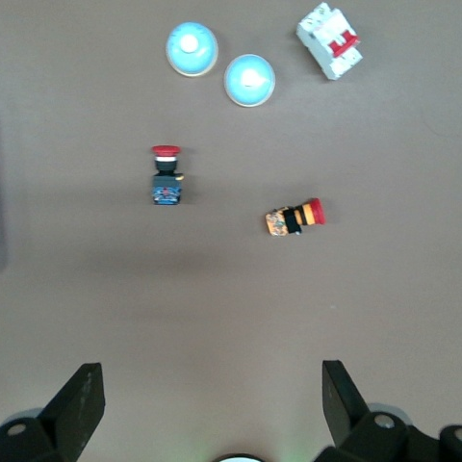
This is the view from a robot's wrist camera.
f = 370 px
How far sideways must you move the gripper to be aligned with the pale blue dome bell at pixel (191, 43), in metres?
0.04 to the left

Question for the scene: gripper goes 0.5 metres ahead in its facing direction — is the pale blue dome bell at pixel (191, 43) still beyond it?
No.

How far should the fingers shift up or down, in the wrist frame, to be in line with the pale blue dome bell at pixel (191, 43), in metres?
0.25 up

